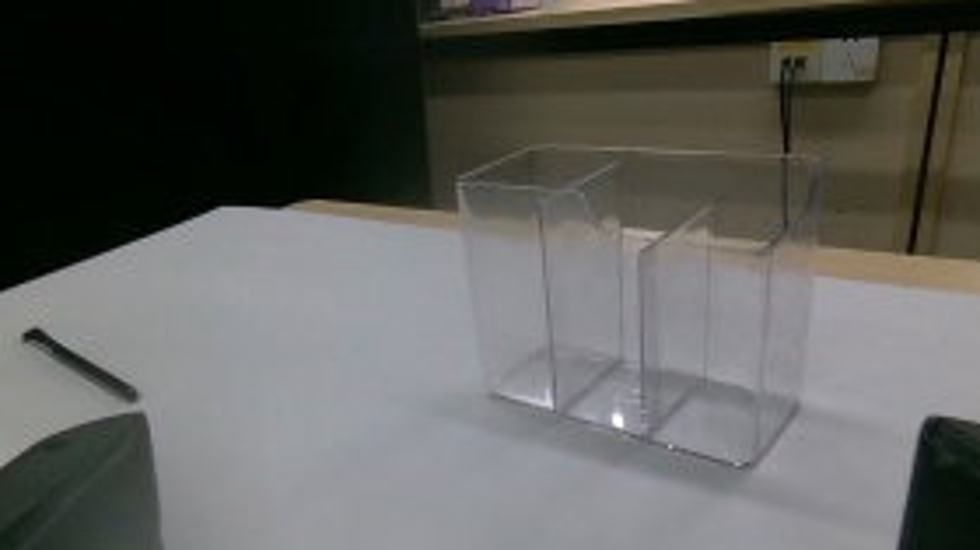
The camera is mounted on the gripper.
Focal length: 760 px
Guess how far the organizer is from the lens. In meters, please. 0.266 meters
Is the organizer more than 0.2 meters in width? No
